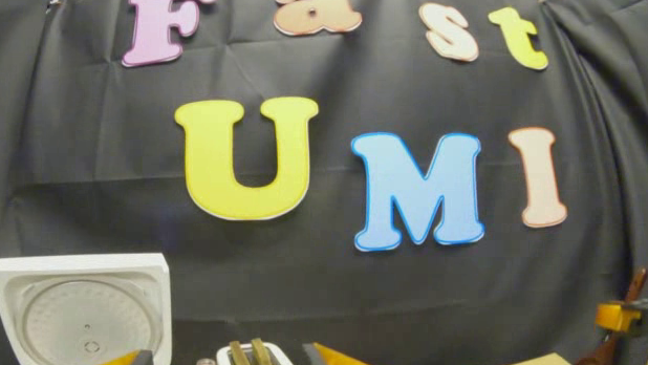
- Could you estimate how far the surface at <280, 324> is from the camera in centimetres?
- 77.5 centimeters
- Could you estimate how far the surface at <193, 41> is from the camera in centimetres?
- 85.4 centimeters
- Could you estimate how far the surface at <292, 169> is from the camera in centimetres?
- 81.7 centimeters
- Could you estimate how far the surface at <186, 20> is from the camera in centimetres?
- 86.5 centimeters
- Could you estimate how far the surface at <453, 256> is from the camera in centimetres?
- 83.9 centimeters
